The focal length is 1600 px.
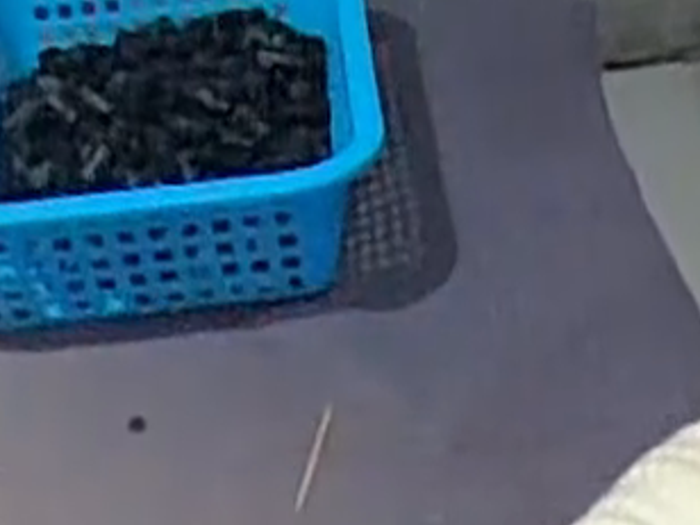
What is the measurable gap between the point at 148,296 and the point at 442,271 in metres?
0.133

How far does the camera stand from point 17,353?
0.708 meters

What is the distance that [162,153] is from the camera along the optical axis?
772mm

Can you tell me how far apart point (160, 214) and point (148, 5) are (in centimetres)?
27.8

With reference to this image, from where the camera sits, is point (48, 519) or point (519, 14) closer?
point (48, 519)

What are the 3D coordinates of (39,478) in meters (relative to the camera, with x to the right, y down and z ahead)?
(-0.120, 0.083, 0.623)

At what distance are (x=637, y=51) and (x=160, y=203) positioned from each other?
4.084 ft

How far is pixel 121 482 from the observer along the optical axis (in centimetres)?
61.9

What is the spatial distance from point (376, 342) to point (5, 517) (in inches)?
6.79

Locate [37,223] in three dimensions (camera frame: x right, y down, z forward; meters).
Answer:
(-0.128, -0.016, 0.660)

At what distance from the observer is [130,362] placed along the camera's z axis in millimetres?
683

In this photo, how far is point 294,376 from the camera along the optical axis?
664mm

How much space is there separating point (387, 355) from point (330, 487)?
10.5 cm

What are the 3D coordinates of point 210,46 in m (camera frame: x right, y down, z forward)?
(-0.069, -0.107, 0.795)

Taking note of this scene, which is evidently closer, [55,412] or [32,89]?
[55,412]

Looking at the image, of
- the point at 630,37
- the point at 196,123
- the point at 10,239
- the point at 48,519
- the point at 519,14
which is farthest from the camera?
the point at 630,37

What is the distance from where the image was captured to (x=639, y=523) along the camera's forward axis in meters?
0.298

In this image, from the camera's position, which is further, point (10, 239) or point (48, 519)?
point (10, 239)

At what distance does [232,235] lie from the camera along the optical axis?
0.674 m

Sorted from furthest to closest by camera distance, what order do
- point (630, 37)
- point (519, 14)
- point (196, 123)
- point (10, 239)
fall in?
point (630, 37) > point (519, 14) > point (196, 123) > point (10, 239)

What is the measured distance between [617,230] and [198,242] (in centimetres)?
22.3

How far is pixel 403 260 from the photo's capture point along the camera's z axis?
2.366 ft

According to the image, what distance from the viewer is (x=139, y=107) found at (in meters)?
0.782
